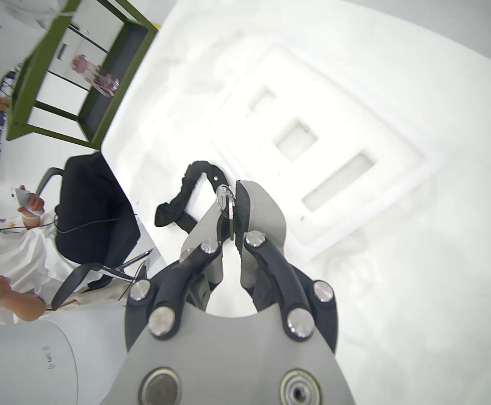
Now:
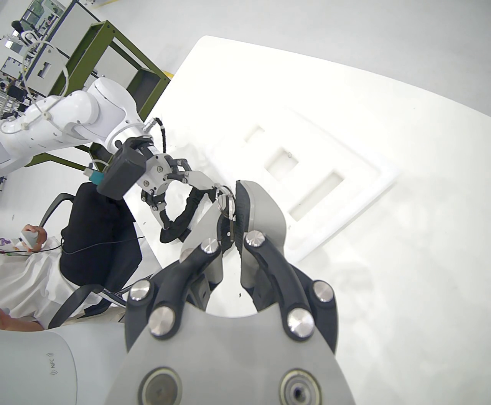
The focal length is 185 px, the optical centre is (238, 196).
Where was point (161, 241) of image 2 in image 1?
[156, 224]
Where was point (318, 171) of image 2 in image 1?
[343, 151]
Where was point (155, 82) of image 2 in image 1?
[143, 35]
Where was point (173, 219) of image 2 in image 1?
[168, 201]
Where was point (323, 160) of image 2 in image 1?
[350, 136]
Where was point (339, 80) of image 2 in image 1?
[374, 31]
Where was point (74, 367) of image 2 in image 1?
[72, 357]
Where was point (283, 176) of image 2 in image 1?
[297, 156]
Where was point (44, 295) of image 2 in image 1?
[43, 273]
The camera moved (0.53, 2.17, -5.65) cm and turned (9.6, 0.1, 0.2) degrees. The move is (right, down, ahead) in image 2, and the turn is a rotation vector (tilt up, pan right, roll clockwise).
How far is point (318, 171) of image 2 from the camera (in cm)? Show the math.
In image 1: (343, 151)
Lens distortion: small
Without the rotation = (343, 151) rotated by (-9.6, -0.1, -0.2) degrees = (340, 183)
Parallax in x = 340 - 318 = 22 px
Pixels from centre = 340 - 238 = 102 px
Depth = (focal length · move right - pixels from centre · move ahead) / parallax = (185 · 0.53 - 102 · (-5.65)) / 22 = (98.05 - (-576.3)) / 22 = 674.35 / 22 = 30.7 cm
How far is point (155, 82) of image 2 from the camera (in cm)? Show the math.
In image 1: (143, 35)
Lens distortion: too large to triangulate
Depth ≈ 102.4 cm
